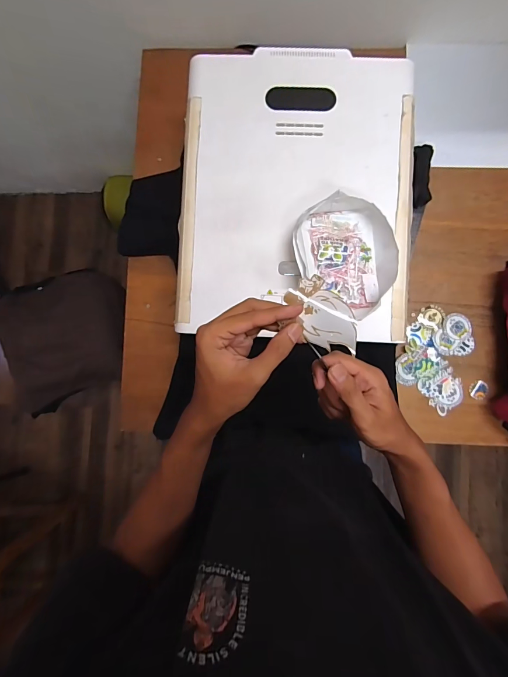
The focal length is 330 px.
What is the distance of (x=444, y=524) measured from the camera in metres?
0.360

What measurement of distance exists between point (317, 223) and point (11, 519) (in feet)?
5.852

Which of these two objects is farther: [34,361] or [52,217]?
[52,217]

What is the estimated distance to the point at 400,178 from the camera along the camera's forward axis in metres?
0.569

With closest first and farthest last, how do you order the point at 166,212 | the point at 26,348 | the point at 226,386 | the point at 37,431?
the point at 226,386
the point at 166,212
the point at 26,348
the point at 37,431

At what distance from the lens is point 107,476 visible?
147.5 centimetres

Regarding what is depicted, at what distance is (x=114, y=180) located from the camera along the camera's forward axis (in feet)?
4.715

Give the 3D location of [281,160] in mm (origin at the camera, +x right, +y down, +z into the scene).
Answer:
(48, -313, 579)

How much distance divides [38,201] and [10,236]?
0.219 meters

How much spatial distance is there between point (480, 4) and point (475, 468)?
5.239ft

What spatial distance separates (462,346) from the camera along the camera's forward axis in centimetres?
71.7

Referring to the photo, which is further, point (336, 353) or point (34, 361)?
point (34, 361)

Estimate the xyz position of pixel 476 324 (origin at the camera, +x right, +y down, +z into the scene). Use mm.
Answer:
(484, -30, 717)

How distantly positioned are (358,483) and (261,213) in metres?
0.448

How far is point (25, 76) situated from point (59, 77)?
145mm

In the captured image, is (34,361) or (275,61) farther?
(34,361)

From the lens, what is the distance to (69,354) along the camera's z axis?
100.4 cm

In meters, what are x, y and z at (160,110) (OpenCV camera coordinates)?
(-0.220, -0.540, 0.780)

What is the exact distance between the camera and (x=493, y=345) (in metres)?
0.716

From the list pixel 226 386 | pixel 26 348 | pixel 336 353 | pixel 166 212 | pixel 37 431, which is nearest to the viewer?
pixel 226 386

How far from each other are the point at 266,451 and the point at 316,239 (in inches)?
14.04

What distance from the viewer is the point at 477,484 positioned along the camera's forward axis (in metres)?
1.458

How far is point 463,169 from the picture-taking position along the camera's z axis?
2.412 feet
